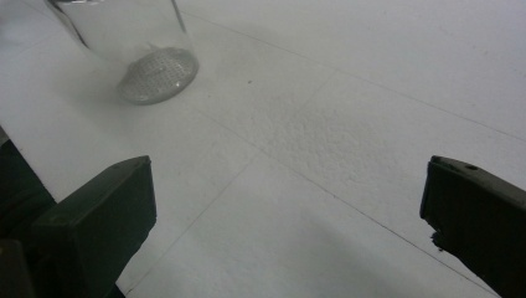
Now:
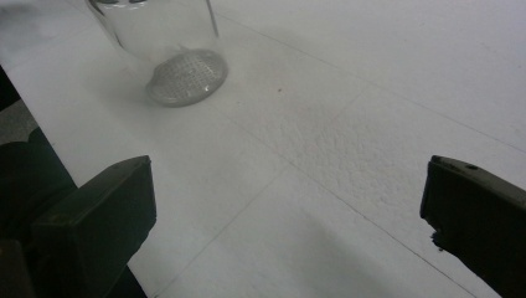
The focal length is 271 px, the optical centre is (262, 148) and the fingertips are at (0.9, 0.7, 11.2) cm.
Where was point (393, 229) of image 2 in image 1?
[361, 204]
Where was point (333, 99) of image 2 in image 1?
[301, 87]
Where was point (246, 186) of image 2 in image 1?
[218, 176]
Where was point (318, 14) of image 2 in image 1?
[285, 8]
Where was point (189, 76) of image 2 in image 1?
[159, 73]
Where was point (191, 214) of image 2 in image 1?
[164, 207]
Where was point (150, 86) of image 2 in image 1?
[121, 85]
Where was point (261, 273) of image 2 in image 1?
[235, 258]
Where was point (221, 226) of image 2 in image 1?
[194, 216]
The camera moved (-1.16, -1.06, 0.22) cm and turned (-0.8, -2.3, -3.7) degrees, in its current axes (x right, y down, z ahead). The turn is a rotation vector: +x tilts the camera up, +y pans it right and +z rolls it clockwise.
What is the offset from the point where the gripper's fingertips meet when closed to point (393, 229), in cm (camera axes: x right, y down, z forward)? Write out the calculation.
Match in image 1: (361, 204)
Lens distortion: small
Corrected for the turn = (361, 204) rotated by (0.8, 2.3, 3.7) degrees = (369, 208)
Disparity in x = 369 - 393 = -24 px
Pixels from centre = 369 - 262 = 107 px
Depth = (focal length * move right - pixels from centre * move ahead) / disparity = (271 * (-1.16) - 107 * 0.22) / (-24) = (-314.36 - 23.54) / (-24) = -337.9 / (-24) = 14.1 cm
Right of the camera = (x - centre x) * depth / focal length = (393 - 262) * 14.1 / 271 = 6.8 cm
Down from the camera = (y - centre y) * depth / focal length = (229 - 148) * 14.1 / 271 = 4.2 cm
From the fingertips = (right, down, depth) - fingertips = (6.8, 4.2, 14.1) - (0.9, 0.7, 11.2) = (5.9, 3.5, 2.9) cm
Is that point where the fingertips would close? no
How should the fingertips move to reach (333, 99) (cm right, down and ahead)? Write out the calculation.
Match in image 1: (301, 87)
Lens distortion: small
Corrected for the turn = (301, 87) rotated by (0.8, 2.3, 3.7) degrees = (316, 86)
Disparity in x = 316 - 333 = -17 px
Pixels from centre = 316 - 262 = 54 px
Depth = (focal length * move right - pixels from centre * move ahead) / disparity = (271 * (-1.16) - 54 * 0.22) / (-17) = (-314.36 - 11.88) / (-17) = -326.24 / (-17) = 19.2 cm
Right of the camera = (x - centre x) * depth / focal length = (333 - 262) * 19.2 / 271 = 5.0 cm
Down from the camera = (y - centre y) * depth / focal length = (99 - 148) * 19.2 / 271 = -3.5 cm
From the fingertips = (right, down, depth) - fingertips = (5.0, -3.5, 19.2) - (0.9, 0.7, 11.2) = (4.1, -4.2, 8.0) cm
Is that point where the fingertips would close? no
